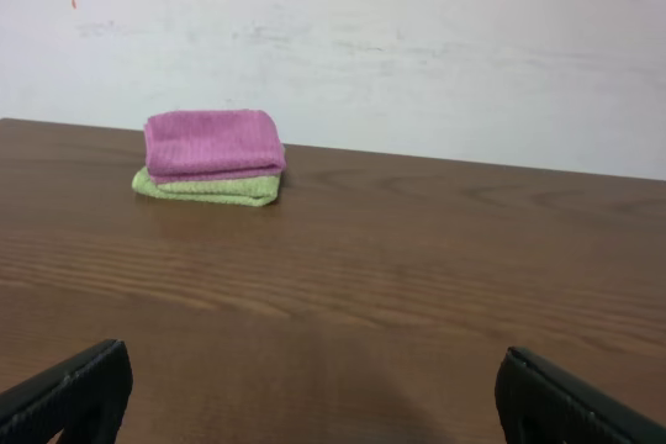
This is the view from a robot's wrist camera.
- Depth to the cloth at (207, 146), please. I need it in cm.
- about 46.7cm
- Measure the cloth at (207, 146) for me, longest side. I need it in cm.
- about 15.1cm
